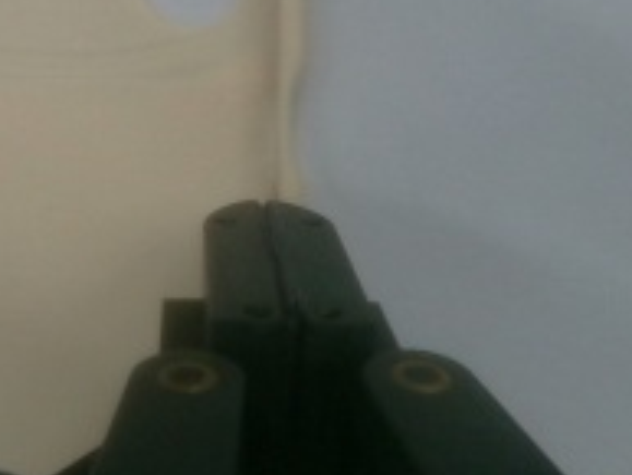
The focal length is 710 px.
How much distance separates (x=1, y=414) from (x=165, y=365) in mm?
51

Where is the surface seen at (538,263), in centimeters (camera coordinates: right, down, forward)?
(3.7, 0.4, 12.9)

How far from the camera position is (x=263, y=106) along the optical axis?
124 mm

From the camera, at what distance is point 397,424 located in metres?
0.068

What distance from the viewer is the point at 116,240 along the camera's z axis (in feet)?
0.335

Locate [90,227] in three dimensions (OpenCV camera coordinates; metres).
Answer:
(-0.036, -0.001, 0.108)

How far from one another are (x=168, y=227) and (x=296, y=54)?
0.044 m

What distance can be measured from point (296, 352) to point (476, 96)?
0.235ft

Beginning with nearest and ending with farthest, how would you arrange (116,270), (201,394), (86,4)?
1. (201,394)
2. (116,270)
3. (86,4)

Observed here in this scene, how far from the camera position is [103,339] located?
0.100 metres

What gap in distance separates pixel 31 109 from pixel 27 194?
0.015 m

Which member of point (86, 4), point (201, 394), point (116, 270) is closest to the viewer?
point (201, 394)

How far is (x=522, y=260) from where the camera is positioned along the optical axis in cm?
12.8

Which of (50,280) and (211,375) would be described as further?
(50,280)

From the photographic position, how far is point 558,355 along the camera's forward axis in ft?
0.417

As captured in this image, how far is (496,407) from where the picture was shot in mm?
71

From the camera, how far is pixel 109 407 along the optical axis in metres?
0.097

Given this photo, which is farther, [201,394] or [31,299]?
[31,299]

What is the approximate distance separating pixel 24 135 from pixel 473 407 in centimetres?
8.9

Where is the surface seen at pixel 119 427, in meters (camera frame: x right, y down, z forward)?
(-0.018, 0.017, 0.063)

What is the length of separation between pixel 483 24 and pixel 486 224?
0.036 metres

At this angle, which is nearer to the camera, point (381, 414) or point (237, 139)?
point (381, 414)

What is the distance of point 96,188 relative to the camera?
4.16 inches
